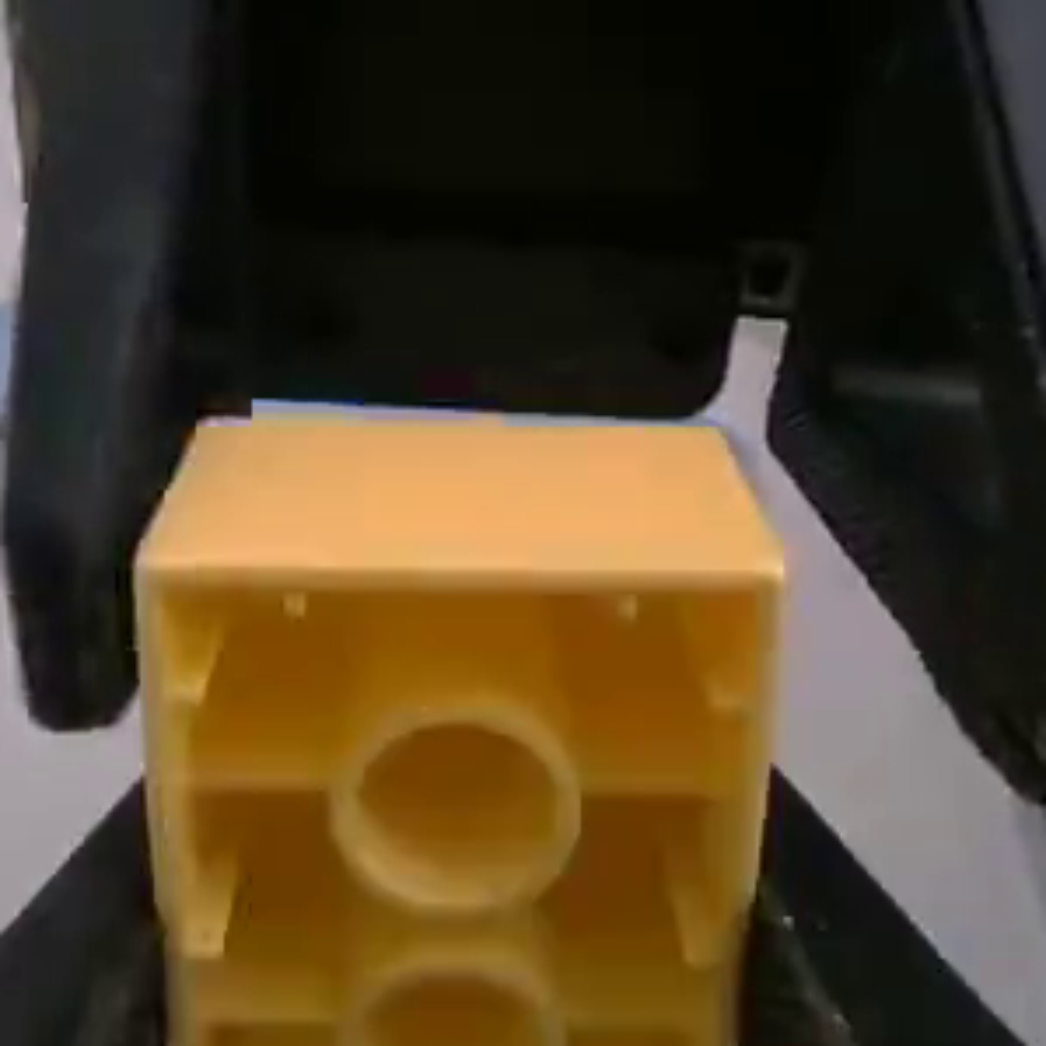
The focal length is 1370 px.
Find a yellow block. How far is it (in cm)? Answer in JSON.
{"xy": [463, 655], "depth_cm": 6.9}
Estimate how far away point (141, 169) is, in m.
0.081
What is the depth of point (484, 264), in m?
0.143
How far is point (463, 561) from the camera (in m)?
0.066
